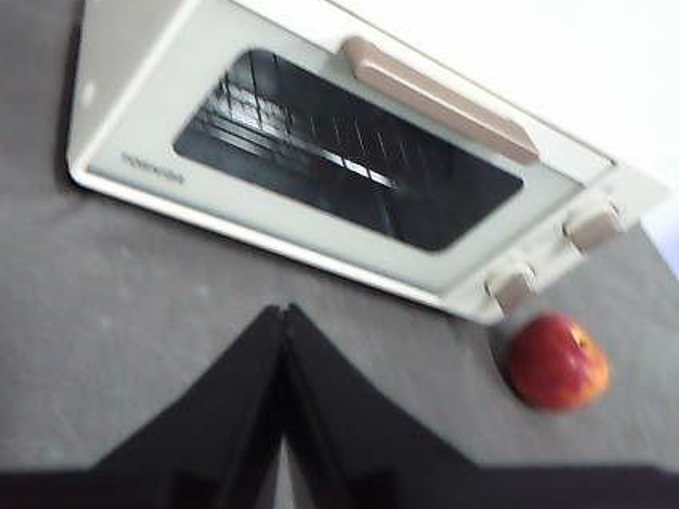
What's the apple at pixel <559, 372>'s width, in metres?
The apple at pixel <559, 372>: about 0.070 m.
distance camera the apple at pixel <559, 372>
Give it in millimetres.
It's about 566 mm away.
